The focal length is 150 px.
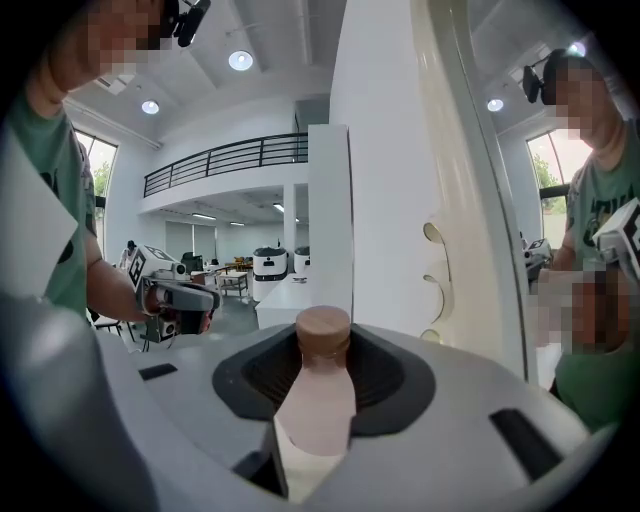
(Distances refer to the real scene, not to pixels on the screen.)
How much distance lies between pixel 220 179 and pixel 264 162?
115.9 cm

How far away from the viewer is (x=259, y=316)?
2.897ft

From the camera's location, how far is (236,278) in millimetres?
3132

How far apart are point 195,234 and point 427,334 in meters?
7.74

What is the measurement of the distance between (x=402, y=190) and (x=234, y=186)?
12.330 feet

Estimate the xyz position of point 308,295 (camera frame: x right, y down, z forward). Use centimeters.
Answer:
(-10.6, 32.2, 108.0)

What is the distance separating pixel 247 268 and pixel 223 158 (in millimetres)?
3803

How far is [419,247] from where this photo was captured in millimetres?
244

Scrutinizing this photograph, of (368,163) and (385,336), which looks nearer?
(385,336)

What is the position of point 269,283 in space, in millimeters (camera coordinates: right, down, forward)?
(-830, 495, 2243)

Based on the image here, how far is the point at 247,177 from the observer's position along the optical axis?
3000 millimetres

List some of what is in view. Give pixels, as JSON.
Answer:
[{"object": "small bottle", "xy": [318, 399]}]

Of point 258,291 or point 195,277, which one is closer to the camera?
point 258,291

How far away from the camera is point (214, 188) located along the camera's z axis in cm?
303.6

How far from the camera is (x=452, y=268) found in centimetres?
12.5

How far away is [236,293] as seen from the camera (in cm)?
323.9

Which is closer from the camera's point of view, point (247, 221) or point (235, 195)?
point (235, 195)

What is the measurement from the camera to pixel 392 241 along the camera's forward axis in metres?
0.36
